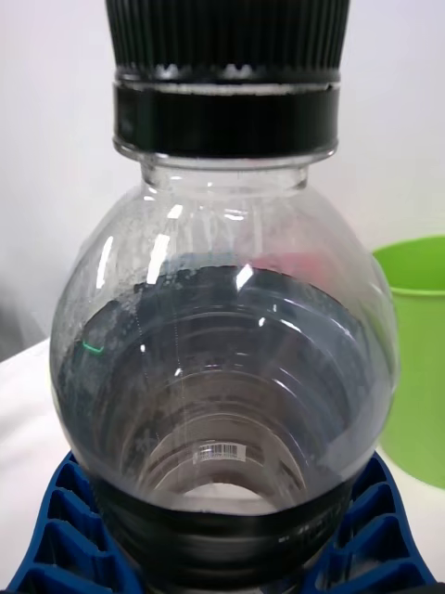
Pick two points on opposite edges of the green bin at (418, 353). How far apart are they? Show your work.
True span ~ 25.5 cm
Edge pixels: (409, 240), (409, 473)
Span in the image = 473 - 240 = 233 px
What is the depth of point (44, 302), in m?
1.326
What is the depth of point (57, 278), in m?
1.167
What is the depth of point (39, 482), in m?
0.498
